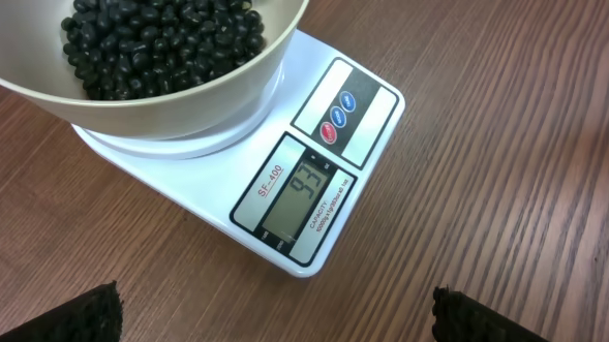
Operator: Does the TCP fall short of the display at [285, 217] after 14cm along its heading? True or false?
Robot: False.
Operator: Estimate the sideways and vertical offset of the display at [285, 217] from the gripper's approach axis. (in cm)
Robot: 0.1cm to the right, 3.4cm down.
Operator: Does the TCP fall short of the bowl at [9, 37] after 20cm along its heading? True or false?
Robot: False.
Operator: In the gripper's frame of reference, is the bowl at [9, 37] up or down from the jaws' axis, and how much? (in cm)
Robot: 6.6cm up.
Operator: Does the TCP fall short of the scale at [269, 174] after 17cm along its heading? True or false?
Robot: False.
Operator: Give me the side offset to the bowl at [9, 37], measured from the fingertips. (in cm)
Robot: 14.2cm to the left.
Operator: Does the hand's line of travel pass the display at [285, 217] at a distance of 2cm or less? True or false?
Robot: False.
